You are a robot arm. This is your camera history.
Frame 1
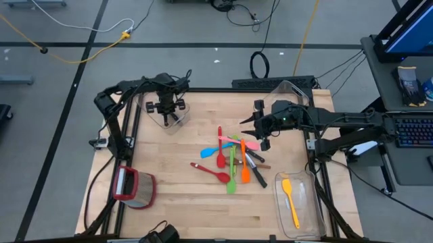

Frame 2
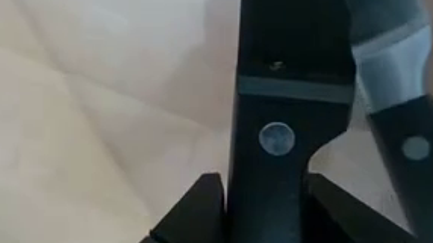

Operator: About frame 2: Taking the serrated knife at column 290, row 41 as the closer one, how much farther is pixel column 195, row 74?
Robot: Roughly 6.4 cm
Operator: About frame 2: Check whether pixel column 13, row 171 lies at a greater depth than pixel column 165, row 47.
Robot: Yes
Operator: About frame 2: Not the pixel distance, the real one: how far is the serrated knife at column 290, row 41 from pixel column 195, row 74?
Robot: Roughly 6.7 cm
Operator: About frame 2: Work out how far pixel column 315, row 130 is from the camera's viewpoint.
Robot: Roughly 8.6 cm
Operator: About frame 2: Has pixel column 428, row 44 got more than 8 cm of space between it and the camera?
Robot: Yes
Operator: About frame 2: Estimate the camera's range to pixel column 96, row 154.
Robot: Roughly 17.5 cm
